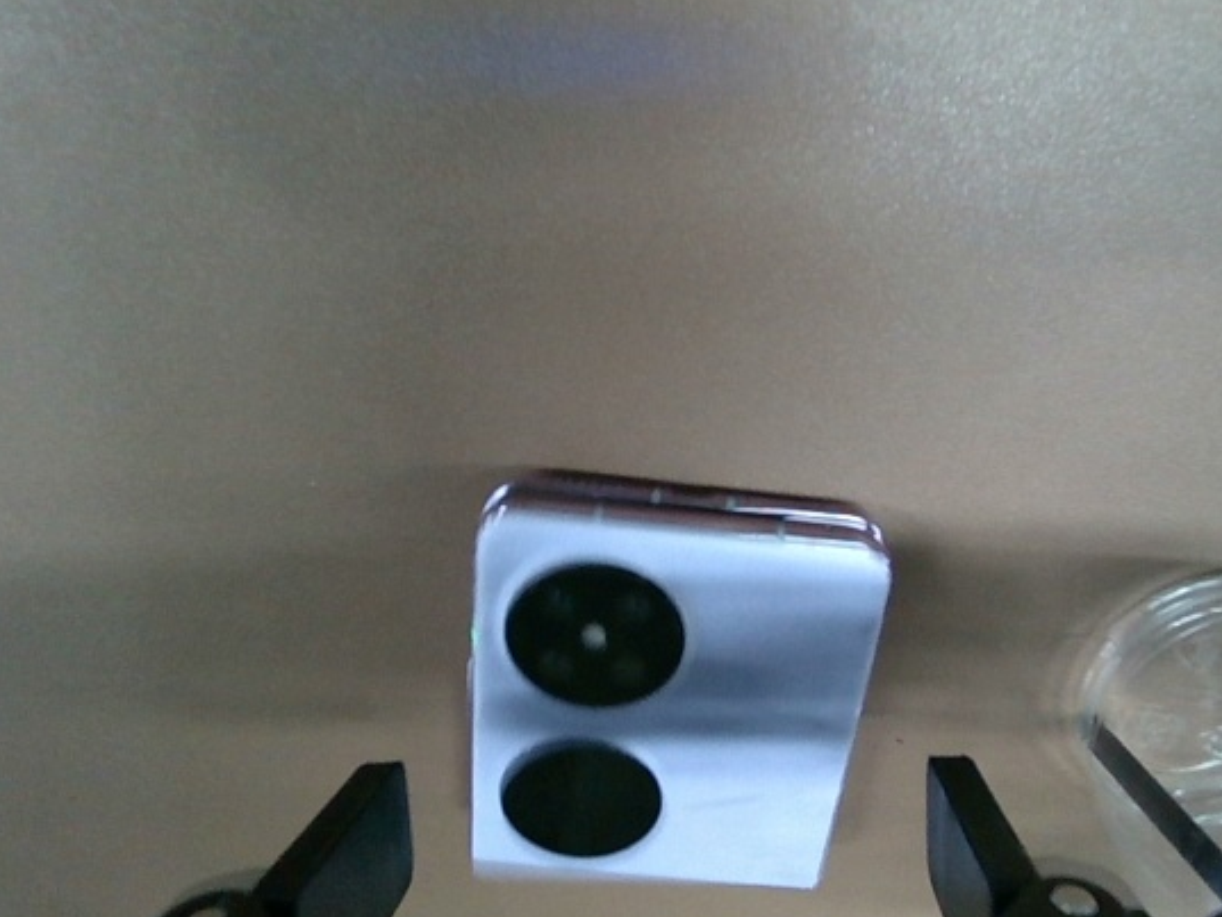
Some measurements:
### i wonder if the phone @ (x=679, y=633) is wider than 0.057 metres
Yes.

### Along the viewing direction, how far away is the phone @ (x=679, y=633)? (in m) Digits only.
0.158

